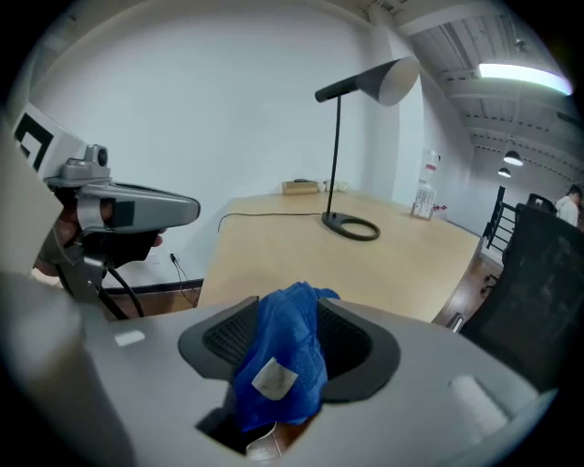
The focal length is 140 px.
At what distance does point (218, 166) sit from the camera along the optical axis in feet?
2.691

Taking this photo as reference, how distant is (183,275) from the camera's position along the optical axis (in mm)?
1008

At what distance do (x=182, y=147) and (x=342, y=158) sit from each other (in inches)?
47.95

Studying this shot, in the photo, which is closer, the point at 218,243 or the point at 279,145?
the point at 218,243

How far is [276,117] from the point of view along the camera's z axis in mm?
791

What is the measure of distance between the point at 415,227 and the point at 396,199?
89.7 centimetres

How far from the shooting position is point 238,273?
0.249m

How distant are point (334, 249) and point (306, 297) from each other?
189mm

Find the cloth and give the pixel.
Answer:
(279, 360)

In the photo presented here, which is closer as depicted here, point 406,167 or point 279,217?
point 279,217

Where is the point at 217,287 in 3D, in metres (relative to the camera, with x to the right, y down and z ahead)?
(-0.125, 0.101, 0.212)

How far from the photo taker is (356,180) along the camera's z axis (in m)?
1.173

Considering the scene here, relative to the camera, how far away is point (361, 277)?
0.229 metres

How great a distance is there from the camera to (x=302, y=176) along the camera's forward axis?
3.359 feet

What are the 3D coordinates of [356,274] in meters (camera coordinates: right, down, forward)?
(0.126, 0.085, 0.239)

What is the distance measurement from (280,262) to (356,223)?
0.312 meters

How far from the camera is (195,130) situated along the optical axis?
0.678m

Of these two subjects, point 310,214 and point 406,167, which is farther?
point 406,167
